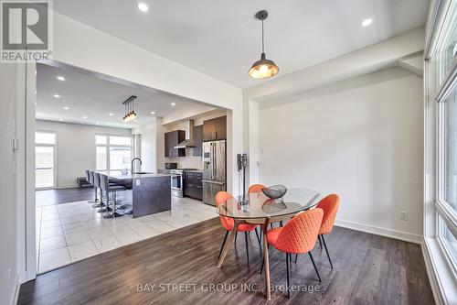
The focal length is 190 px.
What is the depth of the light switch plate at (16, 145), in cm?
183.0
